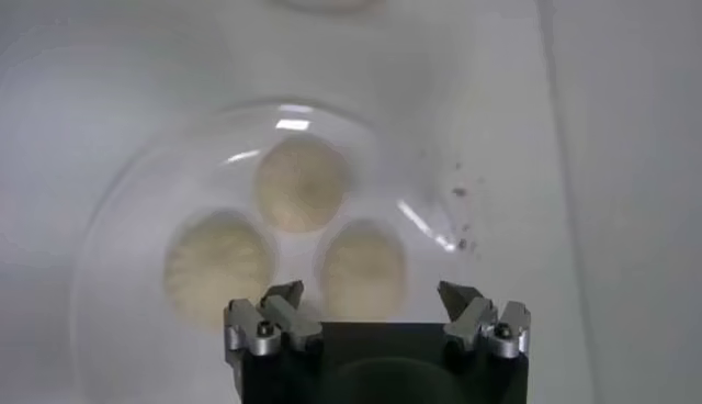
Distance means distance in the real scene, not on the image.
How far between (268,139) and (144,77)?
120mm

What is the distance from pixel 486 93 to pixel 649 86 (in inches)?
7.78

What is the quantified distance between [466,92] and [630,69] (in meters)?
0.208

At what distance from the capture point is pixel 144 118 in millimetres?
304

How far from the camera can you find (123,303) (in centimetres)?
26.9

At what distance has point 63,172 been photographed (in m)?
0.284

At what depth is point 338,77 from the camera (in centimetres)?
34.9

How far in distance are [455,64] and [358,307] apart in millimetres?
270

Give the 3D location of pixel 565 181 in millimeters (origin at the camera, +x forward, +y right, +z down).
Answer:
(391, 230, -24)

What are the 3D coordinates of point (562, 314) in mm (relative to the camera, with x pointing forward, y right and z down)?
(366, 213, 114)

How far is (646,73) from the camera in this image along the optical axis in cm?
40.9

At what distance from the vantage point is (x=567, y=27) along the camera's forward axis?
1.387ft

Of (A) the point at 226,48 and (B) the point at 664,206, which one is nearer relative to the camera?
(A) the point at 226,48

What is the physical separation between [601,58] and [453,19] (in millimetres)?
191

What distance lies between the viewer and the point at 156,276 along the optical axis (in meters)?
0.279

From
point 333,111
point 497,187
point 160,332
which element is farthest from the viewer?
point 497,187

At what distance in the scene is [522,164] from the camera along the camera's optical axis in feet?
1.254

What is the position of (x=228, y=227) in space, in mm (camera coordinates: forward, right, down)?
(301, -106, 20)

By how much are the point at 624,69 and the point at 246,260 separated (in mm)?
468

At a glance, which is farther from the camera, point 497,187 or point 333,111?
point 497,187

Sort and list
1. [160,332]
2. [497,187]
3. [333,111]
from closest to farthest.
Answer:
[160,332], [333,111], [497,187]

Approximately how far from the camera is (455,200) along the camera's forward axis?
0.354m
